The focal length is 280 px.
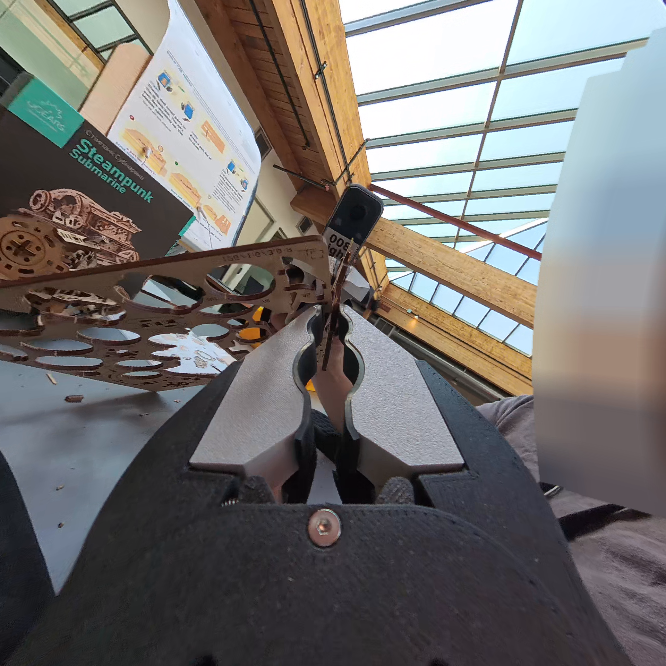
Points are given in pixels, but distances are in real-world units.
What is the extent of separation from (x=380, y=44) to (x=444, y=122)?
147.6 centimetres

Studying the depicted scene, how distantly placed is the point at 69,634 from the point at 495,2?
16.613ft

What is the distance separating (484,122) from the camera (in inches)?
169.61

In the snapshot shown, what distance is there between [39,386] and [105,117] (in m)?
0.451

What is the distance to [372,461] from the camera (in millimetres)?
69

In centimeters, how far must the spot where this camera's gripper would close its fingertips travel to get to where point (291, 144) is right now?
583.4

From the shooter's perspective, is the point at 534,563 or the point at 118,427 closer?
the point at 534,563

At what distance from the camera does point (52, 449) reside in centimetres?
14.4

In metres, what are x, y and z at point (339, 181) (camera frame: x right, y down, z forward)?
(0.113, -2.517, 4.655)

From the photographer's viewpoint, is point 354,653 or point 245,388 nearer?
point 354,653

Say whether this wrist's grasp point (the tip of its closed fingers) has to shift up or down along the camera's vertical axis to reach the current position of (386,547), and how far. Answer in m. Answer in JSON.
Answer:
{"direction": "down", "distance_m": 0.051}

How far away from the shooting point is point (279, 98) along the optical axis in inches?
161.22

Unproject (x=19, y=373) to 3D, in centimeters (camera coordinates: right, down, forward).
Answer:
(-19.5, 2.5, 17.4)

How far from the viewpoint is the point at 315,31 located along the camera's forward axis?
9.915ft

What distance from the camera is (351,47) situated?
3648 millimetres

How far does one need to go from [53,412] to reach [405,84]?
5.366 m

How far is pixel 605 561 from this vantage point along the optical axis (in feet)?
0.644

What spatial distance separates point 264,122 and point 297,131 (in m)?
0.530

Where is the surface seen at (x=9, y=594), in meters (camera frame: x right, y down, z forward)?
(-0.090, 0.072, 0.077)

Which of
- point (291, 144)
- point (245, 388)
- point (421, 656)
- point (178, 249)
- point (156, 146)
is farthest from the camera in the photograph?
point (291, 144)

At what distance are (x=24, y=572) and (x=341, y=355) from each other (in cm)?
25.7

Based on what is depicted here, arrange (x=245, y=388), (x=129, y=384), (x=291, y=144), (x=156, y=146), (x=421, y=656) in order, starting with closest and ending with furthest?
(x=421, y=656) < (x=245, y=388) < (x=129, y=384) < (x=156, y=146) < (x=291, y=144)

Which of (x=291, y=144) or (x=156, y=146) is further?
(x=291, y=144)

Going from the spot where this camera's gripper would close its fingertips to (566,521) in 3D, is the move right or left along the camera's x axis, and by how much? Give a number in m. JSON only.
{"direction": "right", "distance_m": 0.191}

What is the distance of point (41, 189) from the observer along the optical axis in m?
0.290

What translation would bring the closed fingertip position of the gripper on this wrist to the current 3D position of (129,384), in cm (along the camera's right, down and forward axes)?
(-15.1, 5.3, 5.6)

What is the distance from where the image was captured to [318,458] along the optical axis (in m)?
0.362
